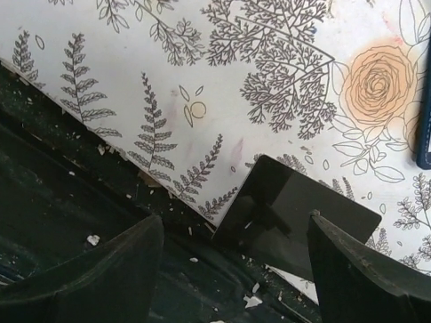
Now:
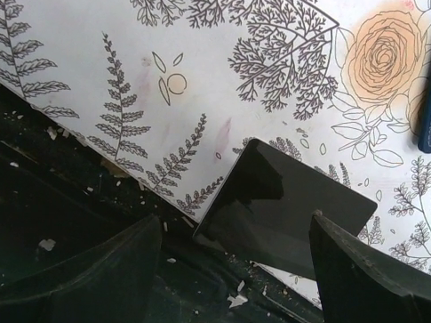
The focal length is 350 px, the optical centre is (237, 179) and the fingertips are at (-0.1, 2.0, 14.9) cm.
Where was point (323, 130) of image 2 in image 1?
[325, 148]
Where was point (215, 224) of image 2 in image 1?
[231, 228]
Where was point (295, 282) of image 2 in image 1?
[306, 287]
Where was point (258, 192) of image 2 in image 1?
[268, 201]
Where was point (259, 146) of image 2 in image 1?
[267, 161]
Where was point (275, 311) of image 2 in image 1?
[288, 316]
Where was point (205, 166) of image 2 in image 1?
[222, 178]
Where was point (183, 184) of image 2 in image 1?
[203, 192]
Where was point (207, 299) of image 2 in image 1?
[225, 298]
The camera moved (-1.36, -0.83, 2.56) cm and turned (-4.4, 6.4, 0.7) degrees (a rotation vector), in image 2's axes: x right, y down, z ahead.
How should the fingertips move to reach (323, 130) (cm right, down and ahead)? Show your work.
Same point in image 1: (325, 148)
Lens distortion: small
Corrected for the turn = (325, 148) rotated by (4.4, -6.4, -0.7) degrees = (284, 121)
Shift in x = 284 − 323 = -39 px
Pixels from centre = 284 − 237 = 47 px
Depth = (focal length × move right − pixels from centre × move ahead) ÷ shift = (350 × (-1.36) − 47 × 2.56) ÷ (-39) = (-476 − 120.32) ÷ (-39) = -596.32 ÷ (-39) = 15.3 cm
Right of the camera = (x − centre x) × depth ÷ focal length = (323 − 237) × 15.3 ÷ 350 = 3.8 cm
Down from the camera = (y − centre y) × depth ÷ focal length = (130 − 179) × 15.3 ÷ 350 = -2.1 cm
From the fingertips = (right, down, depth) − fingertips = (3.8, -2.1, 15.3) − (-0.1, 2.0, 14.9) = (3.9, -4.1, 0.4) cm
Between the fingers? no
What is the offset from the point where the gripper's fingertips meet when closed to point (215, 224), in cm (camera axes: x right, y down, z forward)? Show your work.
Same point in image 1: (231, 228)
Lens distortion: small
Corrected for the turn = (231, 228) rotated by (4.4, -6.4, -0.7) degrees = (192, 201)
Shift in x = 192 − 215 = -23 px
Pixels from centre = 192 − 237 = -45 px
Depth = (focal length × move right − pixels from centre × move ahead) ÷ shift = (350 × (-1.36) − (-45) × 2.56) ÷ (-23) = (-476 − (-115.2)) ÷ (-23) = -360.8 ÷ (-23) = 15.7 cm
Right of the camera = (x − centre x) × depth ÷ focal length = (215 − 237) × 15.7 ÷ 350 = -1.0 cm
Down from the camera = (y − centre y) × depth ÷ focal length = (224 − 179) × 15.7 ÷ 350 = 2.0 cm
From the fingertips = (right, down, depth) − fingertips = (-1.0, 2.0, 15.7) − (-0.1, 2.0, 14.9) = (-0.9, 0.0, 0.8) cm
Between the fingers? yes
